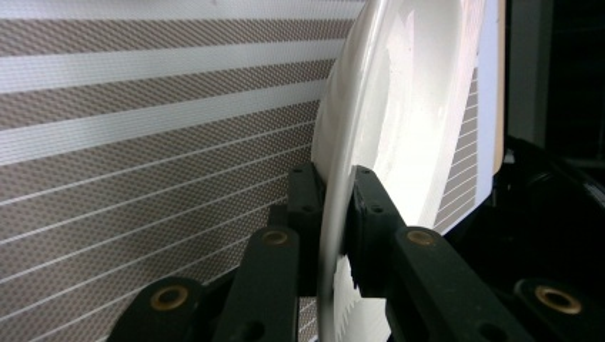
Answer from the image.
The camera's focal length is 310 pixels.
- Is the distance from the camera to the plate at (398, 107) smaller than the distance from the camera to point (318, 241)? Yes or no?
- no
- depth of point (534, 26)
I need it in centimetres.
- 124.8 cm
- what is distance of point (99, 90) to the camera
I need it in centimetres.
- 11.5 cm
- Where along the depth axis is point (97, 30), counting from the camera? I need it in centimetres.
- 11.4 cm
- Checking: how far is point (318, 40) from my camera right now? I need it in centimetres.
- 17.9 cm
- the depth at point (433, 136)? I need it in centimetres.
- 18.2 cm
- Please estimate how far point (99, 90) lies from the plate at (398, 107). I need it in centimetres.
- 14.2 cm
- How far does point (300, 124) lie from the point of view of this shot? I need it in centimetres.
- 17.7 cm
